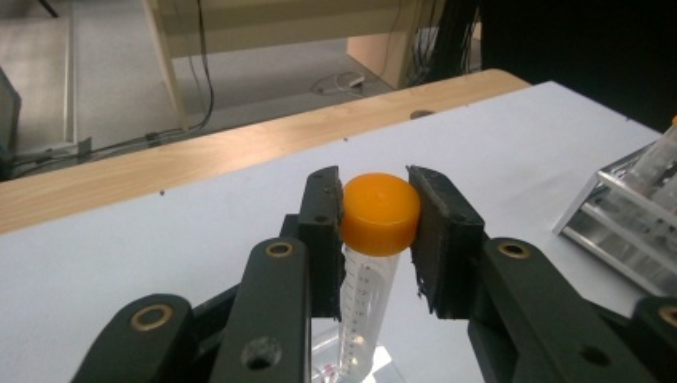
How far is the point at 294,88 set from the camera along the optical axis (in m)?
1.918

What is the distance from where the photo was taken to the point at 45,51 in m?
2.065

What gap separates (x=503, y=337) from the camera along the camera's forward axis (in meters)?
0.070

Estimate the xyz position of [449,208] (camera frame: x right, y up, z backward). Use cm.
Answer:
(2.5, -0.4, -7.9)

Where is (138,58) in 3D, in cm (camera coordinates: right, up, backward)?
(-121.4, 81.2, -208.7)

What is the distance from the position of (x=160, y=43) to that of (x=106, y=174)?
45.44 inches

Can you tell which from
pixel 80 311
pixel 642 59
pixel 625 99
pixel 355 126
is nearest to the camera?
pixel 80 311

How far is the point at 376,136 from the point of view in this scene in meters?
0.410

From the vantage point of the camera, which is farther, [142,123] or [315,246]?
[142,123]

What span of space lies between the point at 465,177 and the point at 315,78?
1799 mm

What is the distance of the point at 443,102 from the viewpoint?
1.729ft

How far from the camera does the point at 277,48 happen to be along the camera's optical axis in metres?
2.311

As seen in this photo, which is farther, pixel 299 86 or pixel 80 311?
pixel 299 86

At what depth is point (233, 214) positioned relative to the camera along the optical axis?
30.6 centimetres

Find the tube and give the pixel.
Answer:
(368, 270)

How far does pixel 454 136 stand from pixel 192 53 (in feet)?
4.077

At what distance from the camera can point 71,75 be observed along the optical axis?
187.6 centimetres

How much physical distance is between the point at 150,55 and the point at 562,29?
217.2 centimetres
